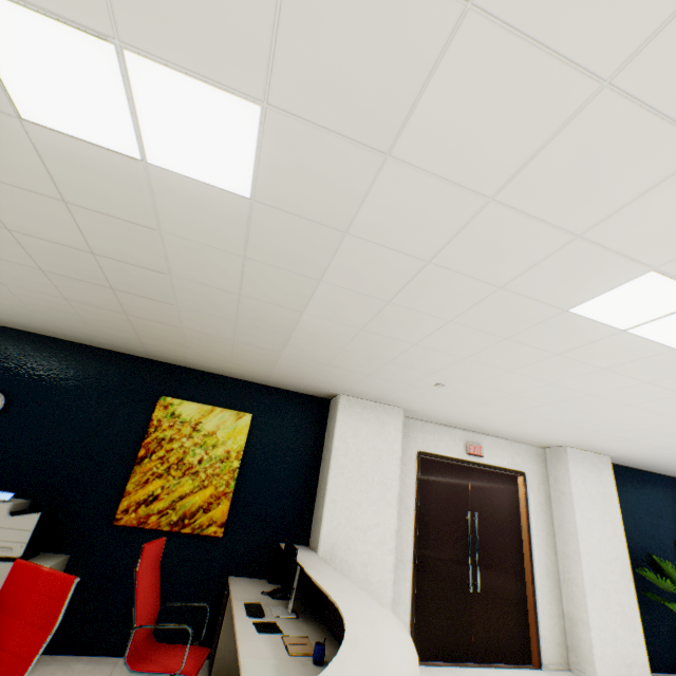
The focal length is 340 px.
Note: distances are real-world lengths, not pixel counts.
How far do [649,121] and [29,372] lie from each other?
18.3ft

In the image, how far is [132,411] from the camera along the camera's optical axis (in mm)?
4156

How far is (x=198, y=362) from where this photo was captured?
4.29 meters

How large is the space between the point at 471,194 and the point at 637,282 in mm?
1144

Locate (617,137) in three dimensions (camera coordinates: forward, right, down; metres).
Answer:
(1.19, 0.98, -0.70)

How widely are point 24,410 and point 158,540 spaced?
2.37 metres

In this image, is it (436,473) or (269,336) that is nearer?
(269,336)

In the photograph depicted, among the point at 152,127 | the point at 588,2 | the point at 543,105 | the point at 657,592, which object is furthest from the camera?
the point at 657,592

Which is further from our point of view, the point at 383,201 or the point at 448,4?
the point at 383,201

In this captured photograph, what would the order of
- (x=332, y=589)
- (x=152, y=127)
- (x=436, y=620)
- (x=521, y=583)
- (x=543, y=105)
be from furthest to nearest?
1. (x=521, y=583)
2. (x=436, y=620)
3. (x=332, y=589)
4. (x=152, y=127)
5. (x=543, y=105)

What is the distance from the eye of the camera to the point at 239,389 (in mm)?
4660

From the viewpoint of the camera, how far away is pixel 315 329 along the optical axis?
292 cm

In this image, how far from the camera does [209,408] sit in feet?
14.5

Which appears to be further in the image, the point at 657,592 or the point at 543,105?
the point at 657,592

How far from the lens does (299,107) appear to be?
1243mm

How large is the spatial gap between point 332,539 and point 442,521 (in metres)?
1.92

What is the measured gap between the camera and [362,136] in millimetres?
1311

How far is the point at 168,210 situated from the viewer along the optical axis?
1840mm

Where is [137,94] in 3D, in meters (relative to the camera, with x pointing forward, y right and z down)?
(1.28, -0.76, -0.93)

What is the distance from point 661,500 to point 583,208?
797 centimetres

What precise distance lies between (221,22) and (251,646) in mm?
3315

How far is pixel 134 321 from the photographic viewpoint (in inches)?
132

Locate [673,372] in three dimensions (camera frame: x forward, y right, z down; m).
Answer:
(2.71, 2.69, 0.28)
